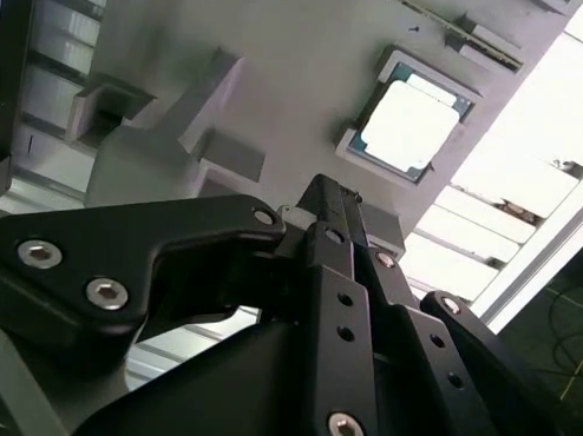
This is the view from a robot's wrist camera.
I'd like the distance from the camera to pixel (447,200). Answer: 0.301 m
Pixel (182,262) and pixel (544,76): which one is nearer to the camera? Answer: pixel (182,262)
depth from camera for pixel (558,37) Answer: 0.248 m
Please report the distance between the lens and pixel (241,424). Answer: 0.067 m
